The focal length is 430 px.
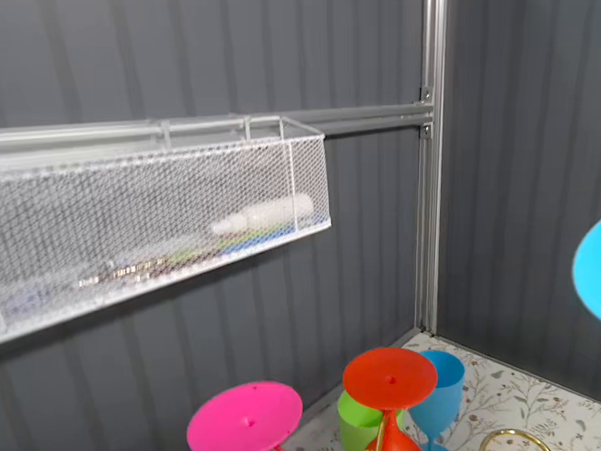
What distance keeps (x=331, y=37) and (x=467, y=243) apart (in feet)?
1.505

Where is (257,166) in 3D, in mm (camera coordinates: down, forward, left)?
(-55, 485, 38)

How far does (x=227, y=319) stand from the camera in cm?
65.7

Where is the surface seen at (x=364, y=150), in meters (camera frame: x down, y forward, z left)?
(-0.122, 0.774, -0.117)

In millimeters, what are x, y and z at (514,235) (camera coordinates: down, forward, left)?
(15, 779, -417)

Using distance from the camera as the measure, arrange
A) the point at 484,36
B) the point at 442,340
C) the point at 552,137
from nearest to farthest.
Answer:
the point at 552,137 → the point at 484,36 → the point at 442,340

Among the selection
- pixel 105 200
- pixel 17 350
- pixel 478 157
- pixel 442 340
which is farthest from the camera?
pixel 442 340

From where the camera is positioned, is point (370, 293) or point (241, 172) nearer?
point (241, 172)

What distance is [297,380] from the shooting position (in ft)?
2.531

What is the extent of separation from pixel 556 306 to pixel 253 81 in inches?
25.20

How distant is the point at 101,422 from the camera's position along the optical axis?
1.873 feet

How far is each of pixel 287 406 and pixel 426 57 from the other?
2.319ft

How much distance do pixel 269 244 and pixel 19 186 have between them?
21.5 cm

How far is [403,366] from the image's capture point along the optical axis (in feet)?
1.131

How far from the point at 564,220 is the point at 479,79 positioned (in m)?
0.293

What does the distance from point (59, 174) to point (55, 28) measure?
16.6 cm

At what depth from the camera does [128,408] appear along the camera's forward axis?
58.8 cm

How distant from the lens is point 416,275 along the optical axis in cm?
96.6

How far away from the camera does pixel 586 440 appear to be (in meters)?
0.582

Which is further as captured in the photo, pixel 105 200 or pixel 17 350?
pixel 17 350

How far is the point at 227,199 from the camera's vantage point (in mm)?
489

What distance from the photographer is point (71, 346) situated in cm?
53.7

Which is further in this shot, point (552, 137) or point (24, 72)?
point (552, 137)
